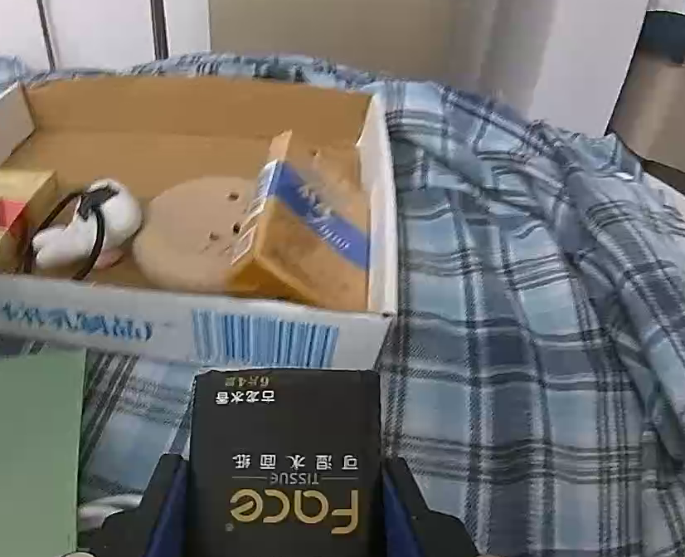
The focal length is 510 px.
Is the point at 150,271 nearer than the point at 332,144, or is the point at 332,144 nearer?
the point at 150,271

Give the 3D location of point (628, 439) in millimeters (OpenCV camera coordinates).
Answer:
(122, 62, 182)

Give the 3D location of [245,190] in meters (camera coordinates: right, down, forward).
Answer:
(-0.046, -0.043, 0.244)

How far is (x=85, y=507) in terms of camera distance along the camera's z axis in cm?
12.9

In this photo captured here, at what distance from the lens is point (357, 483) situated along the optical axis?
105 mm

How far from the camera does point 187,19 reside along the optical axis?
1.396 m

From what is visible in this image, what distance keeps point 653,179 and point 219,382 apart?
15.96 inches

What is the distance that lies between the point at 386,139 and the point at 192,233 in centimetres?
10.6

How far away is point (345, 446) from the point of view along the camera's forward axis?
11.0 cm

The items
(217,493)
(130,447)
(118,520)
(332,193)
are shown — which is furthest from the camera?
(332,193)

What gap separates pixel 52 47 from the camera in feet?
4.714

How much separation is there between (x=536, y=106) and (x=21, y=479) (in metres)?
1.324

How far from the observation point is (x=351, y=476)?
4.18 inches

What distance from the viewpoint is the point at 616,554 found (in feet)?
0.471

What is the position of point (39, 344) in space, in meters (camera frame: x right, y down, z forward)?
(-0.123, 0.024, 0.180)

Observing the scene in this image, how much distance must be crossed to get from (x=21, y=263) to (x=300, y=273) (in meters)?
0.137

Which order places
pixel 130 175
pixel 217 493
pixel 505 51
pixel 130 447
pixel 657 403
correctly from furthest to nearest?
pixel 505 51 → pixel 130 175 → pixel 657 403 → pixel 130 447 → pixel 217 493

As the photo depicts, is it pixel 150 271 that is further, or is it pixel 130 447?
pixel 150 271

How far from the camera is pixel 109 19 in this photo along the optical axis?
54.78 inches

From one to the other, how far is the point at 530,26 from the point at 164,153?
1.211 metres

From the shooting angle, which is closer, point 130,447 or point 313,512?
point 313,512

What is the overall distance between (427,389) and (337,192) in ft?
0.312

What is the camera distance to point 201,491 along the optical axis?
103 millimetres
